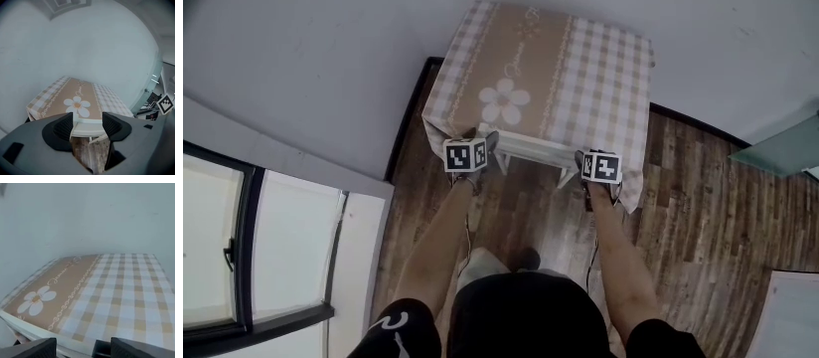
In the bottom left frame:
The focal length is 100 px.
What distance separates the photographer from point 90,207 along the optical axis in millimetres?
638

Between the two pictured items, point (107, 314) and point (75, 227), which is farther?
point (75, 227)

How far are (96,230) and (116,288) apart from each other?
509 mm

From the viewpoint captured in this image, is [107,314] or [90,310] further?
[90,310]

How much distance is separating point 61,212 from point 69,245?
272 millimetres

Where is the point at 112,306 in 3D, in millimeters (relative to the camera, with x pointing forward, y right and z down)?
(267, 75, 105)

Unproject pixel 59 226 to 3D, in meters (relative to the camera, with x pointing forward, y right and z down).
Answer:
(0.765, -0.221, -0.367)

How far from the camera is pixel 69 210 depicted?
687 mm

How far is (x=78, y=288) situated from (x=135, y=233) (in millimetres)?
544

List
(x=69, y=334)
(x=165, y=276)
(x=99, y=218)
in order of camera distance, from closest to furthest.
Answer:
(x=69, y=334), (x=165, y=276), (x=99, y=218)

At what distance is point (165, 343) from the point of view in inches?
5.44

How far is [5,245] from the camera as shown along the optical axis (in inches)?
32.60

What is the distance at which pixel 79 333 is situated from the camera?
0.204 m

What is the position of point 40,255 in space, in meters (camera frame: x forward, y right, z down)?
(0.957, -0.481, -0.171)

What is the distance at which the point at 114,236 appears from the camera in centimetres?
67.7

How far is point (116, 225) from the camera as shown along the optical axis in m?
0.644

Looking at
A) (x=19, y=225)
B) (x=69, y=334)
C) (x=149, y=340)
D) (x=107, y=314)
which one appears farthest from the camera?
(x=19, y=225)

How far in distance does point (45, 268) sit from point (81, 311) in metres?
0.514

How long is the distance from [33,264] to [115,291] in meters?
1.039

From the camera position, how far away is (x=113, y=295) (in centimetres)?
31.1

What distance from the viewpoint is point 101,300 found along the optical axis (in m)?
0.296

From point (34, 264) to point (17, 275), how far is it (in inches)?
8.98

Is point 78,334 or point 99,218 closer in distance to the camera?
point 78,334
